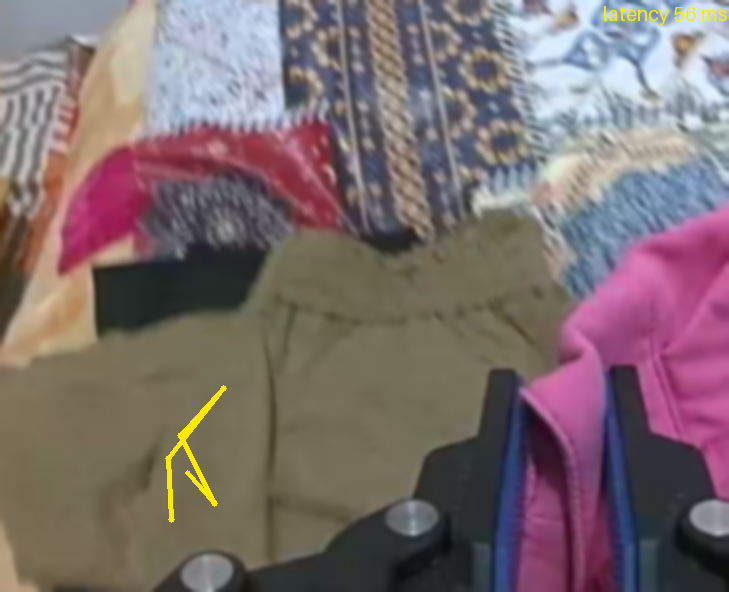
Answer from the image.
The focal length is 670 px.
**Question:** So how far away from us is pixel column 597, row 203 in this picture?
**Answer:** It's 0.386 meters away.

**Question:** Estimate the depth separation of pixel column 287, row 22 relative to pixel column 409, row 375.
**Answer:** Pixel column 287, row 22 is 0.185 meters farther back.

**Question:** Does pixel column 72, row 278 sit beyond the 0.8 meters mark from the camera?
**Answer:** no

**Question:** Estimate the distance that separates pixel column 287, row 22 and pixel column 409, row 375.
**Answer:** Approximately 0.332 meters.

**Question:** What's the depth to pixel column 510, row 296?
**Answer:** 0.344 meters.

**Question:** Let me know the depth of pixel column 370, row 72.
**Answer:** I'd estimate 0.514 meters.

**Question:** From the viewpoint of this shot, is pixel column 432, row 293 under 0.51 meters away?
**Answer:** yes

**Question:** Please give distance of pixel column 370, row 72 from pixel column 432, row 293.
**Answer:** Straight line: 0.232 meters.

